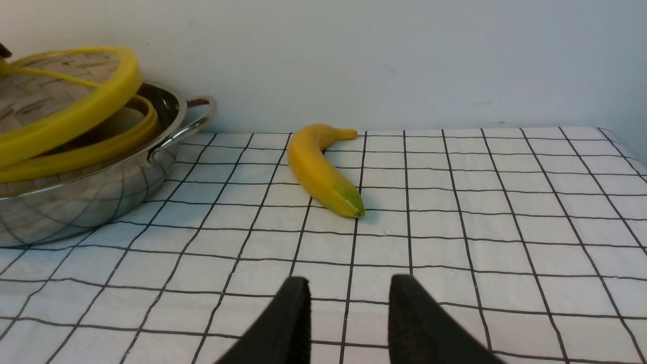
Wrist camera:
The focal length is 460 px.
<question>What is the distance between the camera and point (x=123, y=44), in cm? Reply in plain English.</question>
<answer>The estimated depth of point (x=123, y=44) from the camera is 53.7 cm.</answer>
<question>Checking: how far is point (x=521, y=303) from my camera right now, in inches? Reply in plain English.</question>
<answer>The camera is separated from point (x=521, y=303) by 12.4 in.</answer>
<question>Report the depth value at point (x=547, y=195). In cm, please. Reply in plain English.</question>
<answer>The depth of point (x=547, y=195) is 43.5 cm.</answer>
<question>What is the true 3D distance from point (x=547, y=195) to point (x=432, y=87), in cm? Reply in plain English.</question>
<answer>Measured in 3D, the distance from point (x=547, y=195) to point (x=432, y=87) is 18.9 cm.</answer>
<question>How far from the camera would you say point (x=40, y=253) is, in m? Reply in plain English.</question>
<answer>The depth of point (x=40, y=253) is 0.380 m.</answer>
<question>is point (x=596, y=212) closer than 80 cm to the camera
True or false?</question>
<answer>True.</answer>
